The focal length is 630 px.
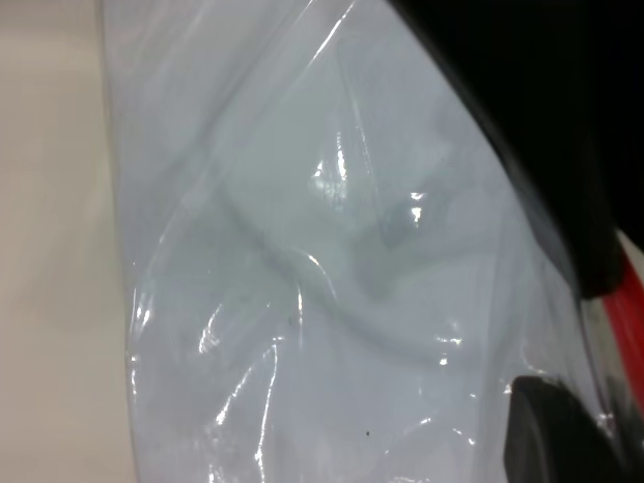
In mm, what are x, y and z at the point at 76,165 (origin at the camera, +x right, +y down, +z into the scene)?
(-115, -36, 296)

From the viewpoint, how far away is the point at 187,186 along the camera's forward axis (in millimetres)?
272

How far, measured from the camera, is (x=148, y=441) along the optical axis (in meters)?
0.241

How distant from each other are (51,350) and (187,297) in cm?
6.4

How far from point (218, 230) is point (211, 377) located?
0.060 meters

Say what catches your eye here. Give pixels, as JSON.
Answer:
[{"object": "bag", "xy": [303, 252]}, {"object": "zipper", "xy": [637, 305]}]

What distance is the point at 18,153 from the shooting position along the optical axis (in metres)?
0.313

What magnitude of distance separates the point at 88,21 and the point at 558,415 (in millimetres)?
304

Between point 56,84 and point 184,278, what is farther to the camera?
point 56,84

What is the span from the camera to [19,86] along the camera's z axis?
328 mm

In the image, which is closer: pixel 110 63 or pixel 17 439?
pixel 17 439

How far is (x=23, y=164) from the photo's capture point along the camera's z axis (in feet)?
1.013

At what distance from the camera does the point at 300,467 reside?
0.218 metres

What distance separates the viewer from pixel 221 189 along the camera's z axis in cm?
26.5

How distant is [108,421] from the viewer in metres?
0.247

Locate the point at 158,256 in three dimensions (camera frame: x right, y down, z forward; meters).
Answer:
(-0.070, 0.006, 0.268)

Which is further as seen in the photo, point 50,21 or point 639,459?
point 50,21

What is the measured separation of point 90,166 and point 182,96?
0.053 metres
